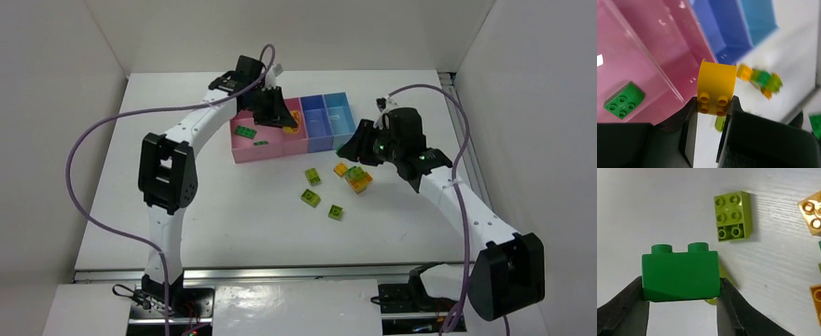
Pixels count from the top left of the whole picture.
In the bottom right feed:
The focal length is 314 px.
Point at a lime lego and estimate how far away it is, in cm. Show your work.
Pixel: (733, 215)
Endpoints: (732, 192), (736, 240)
Size in the image = sqrt((736 - 732)**2 + (240 - 192)**2) = 48 px
Real size ~ 4.7 cm
Distance = focal length * real size / size in the image = 314 * 4.7 / 48 = 30.7 cm
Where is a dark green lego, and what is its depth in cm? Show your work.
Pixel: (680, 275)
Endpoints: (642, 274), (719, 270)
Size in the image = sqrt((719 - 642)**2 + (274 - 270)**2) = 77 px
Real size ~ 3.3 cm
Distance = focal length * real size / size in the image = 314 * 3.3 / 77 = 13.5 cm
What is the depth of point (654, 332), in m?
0.395
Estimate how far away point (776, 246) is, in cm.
30.2
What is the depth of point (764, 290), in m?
0.310
